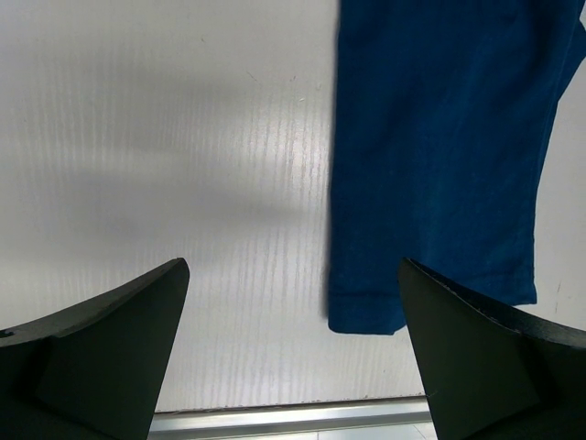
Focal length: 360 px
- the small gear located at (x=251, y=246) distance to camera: Can't see any small gear.
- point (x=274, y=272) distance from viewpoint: 0.223 m.
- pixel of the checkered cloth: Not in view.
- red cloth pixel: Not visible.
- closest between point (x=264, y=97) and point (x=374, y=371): Point (x=264, y=97).
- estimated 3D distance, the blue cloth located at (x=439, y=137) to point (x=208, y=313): 0.177 m.
